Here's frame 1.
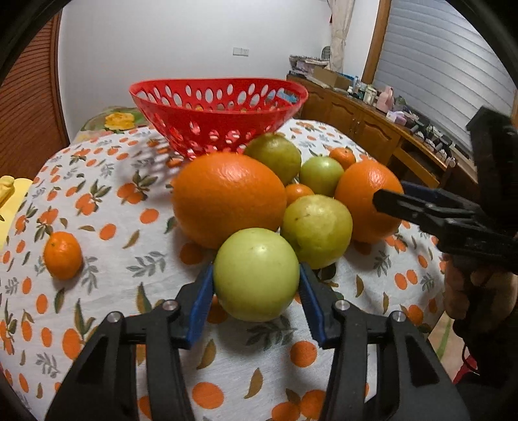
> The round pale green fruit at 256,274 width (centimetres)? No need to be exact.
5
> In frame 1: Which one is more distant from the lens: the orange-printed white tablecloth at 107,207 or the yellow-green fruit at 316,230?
orange-printed white tablecloth
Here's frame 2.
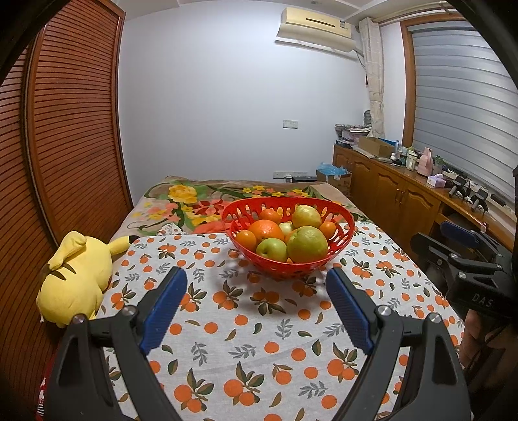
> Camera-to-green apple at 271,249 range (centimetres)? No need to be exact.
31
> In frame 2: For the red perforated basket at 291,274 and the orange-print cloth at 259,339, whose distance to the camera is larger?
red perforated basket
